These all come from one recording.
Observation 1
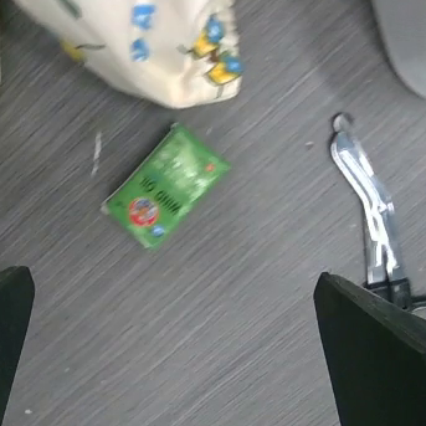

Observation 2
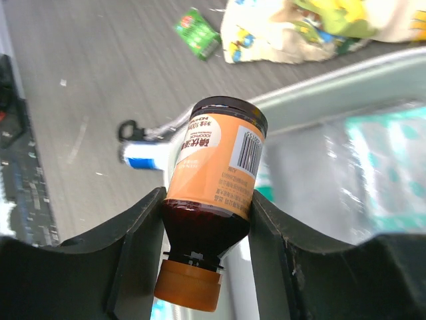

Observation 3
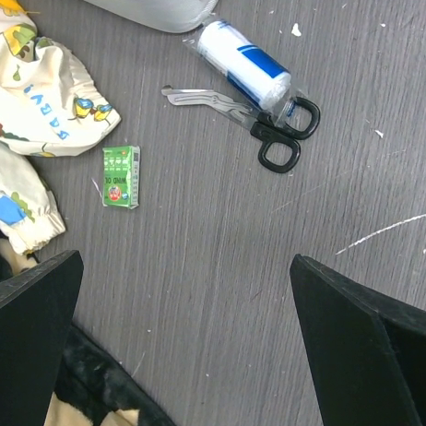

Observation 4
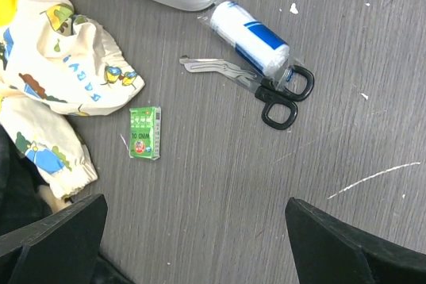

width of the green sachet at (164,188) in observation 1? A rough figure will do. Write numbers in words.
Thirty-four millimetres.

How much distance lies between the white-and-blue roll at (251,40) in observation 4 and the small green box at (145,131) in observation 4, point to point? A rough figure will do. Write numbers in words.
One hundred fifty-one millimetres.

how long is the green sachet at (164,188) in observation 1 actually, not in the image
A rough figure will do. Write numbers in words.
Fifty-eight millimetres.

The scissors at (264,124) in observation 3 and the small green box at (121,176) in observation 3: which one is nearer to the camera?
The scissors.

